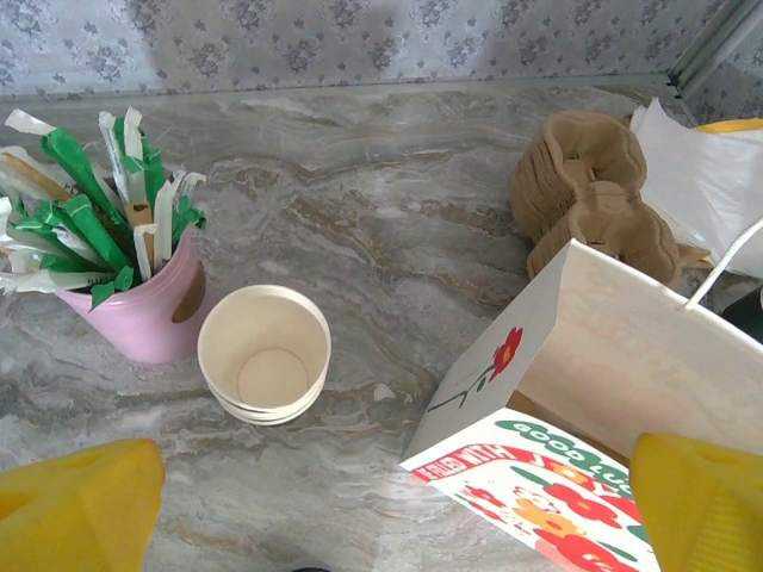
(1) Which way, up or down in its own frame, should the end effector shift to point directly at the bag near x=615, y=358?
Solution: To aim directly at the bag near x=615, y=358, the end effector must shift, in its own frame, down.
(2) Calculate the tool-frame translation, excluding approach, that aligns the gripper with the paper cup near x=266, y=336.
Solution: Move 4.2 in to the left and 5.4 in down.
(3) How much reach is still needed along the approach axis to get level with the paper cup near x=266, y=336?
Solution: 10.5 in.
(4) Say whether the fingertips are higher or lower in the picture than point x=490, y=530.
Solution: The fingertips are higher in the picture.
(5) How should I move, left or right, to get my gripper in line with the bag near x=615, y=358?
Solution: Easy: right.
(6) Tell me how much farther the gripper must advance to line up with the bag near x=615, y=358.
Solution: The bag near x=615, y=358 is 8.2 in ahead.
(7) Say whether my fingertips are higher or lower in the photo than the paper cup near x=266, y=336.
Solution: The fingertips are lower in the photo.
